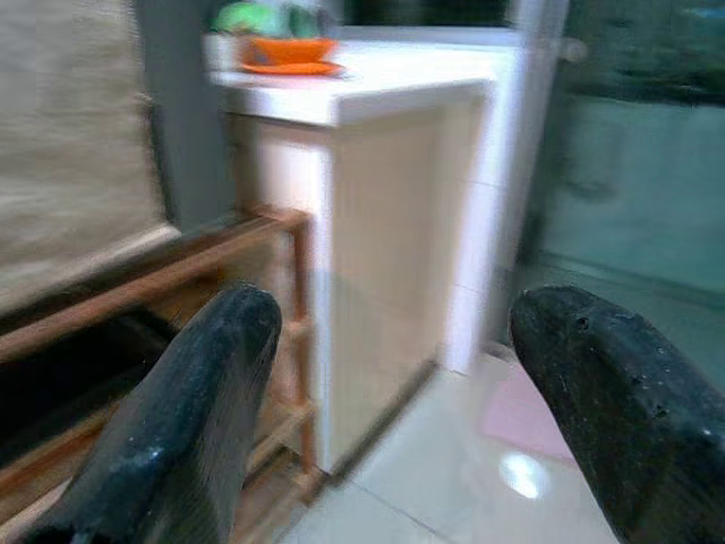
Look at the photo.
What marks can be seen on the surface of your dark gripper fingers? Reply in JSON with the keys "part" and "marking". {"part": "gripper fingers", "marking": "small pale specks"}
In this picture, how far from the camera is the spot at (71,192)? Reply in plain English. Roughly 39.4 centimeters from the viewpoint.
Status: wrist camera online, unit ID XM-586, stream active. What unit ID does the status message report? The status message reports unit ID XM-586.
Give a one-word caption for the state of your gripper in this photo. Empty
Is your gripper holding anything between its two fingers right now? No, there is nothing held between the two fingers.
